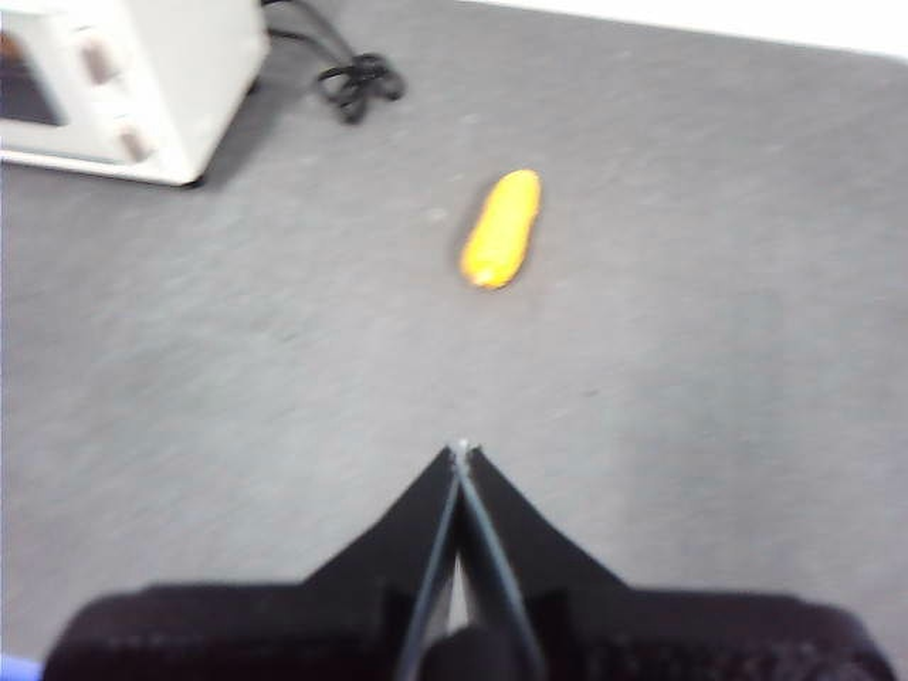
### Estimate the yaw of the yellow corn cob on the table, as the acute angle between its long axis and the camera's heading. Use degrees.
19

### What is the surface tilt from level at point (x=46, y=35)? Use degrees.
90

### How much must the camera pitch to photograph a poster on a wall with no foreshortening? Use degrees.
57

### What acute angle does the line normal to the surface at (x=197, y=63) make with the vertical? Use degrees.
88

